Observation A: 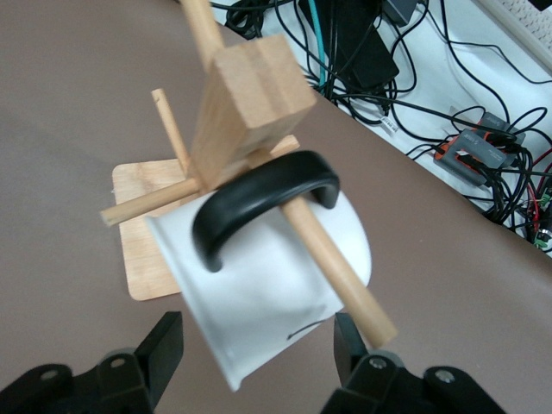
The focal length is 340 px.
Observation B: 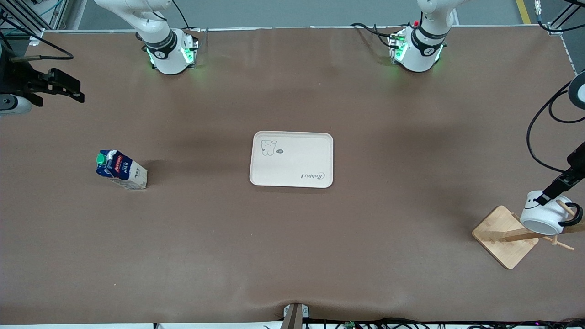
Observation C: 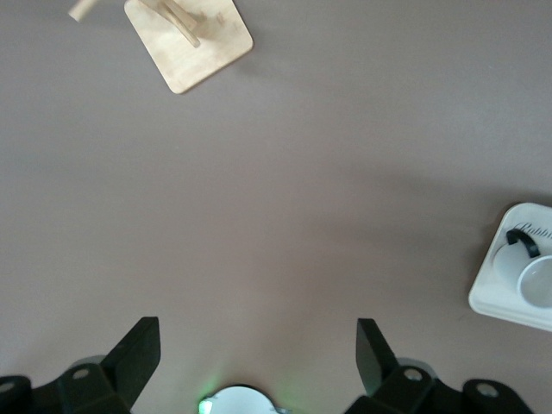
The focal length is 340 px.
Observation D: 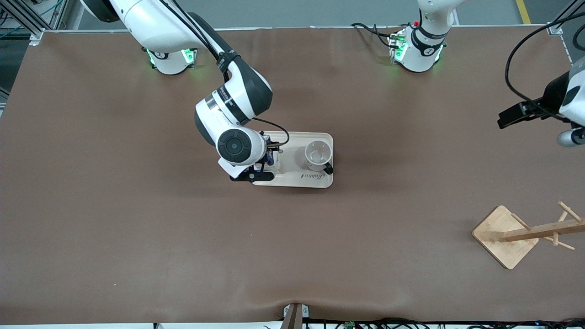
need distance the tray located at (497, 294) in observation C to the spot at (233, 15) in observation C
They're about 67.6 centimeters apart.
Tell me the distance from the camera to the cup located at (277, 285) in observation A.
Estimated at 13.8 centimeters.
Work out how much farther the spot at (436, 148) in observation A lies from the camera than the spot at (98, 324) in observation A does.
Estimated 19.0 centimeters.
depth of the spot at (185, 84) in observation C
56.4 centimeters or so.
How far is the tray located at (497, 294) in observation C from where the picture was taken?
Somewhere near 61.8 centimeters.
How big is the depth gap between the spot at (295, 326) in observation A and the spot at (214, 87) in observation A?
Around 3.5 centimeters deeper.
